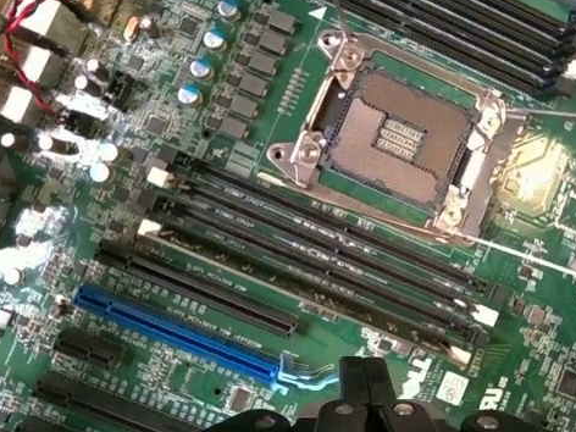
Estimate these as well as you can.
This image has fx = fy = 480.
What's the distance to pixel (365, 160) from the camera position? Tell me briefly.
Pixel (365, 160) appears at a camera distance of 212 mm.
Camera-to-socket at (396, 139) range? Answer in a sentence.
In this image, the depth of the socket at (396, 139) is roughly 214 mm.
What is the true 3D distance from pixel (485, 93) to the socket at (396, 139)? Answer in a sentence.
The distance from pixel (485, 93) to the socket at (396, 139) is 48 mm.
